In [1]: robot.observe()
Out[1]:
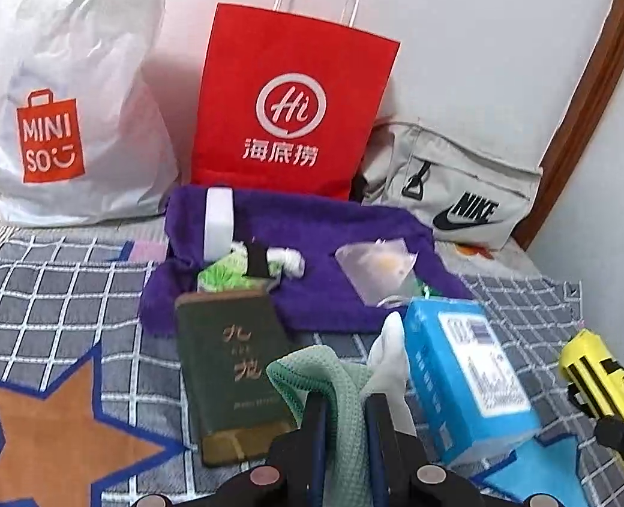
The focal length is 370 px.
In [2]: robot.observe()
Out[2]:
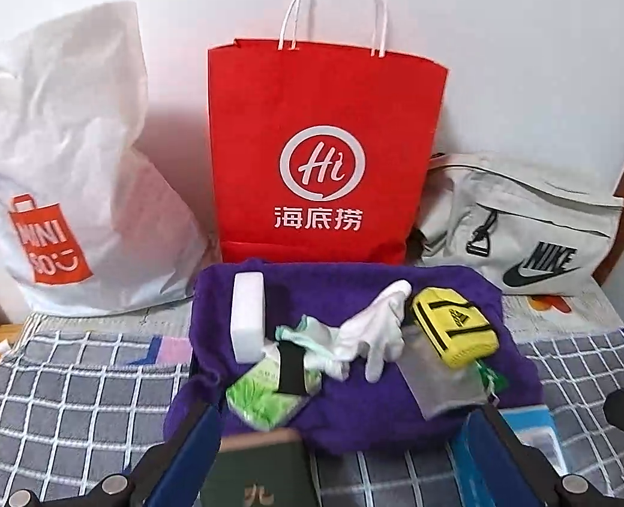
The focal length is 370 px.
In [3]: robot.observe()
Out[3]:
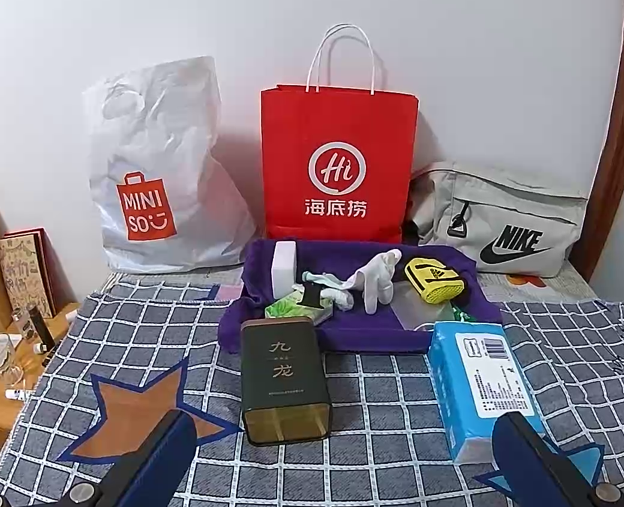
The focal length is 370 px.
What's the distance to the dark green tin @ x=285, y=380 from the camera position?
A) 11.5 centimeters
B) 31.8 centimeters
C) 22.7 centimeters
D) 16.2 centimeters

B

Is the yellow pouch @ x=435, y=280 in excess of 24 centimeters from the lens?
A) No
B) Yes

B

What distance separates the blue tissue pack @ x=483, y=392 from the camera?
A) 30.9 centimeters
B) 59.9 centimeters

A

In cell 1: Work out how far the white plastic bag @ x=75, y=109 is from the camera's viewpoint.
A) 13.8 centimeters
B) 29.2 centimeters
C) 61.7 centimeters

B

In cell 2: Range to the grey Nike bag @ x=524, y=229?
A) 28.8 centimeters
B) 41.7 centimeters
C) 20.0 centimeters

B

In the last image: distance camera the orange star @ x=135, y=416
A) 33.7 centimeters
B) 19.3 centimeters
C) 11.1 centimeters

A

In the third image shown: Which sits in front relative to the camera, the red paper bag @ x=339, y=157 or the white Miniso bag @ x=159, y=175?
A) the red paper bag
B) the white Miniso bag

B

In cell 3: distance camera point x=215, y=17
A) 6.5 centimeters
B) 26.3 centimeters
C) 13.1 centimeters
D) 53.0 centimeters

D

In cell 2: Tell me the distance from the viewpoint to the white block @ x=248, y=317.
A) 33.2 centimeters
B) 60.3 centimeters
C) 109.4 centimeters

A

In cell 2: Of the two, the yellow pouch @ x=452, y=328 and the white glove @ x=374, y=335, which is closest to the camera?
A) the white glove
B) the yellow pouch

A

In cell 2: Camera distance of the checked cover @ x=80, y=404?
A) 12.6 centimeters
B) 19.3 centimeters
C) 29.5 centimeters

C

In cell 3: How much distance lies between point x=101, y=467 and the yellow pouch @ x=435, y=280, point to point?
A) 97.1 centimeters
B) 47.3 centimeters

B

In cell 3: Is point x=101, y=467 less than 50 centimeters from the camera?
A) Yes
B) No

A

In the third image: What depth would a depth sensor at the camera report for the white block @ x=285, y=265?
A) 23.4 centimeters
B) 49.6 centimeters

B

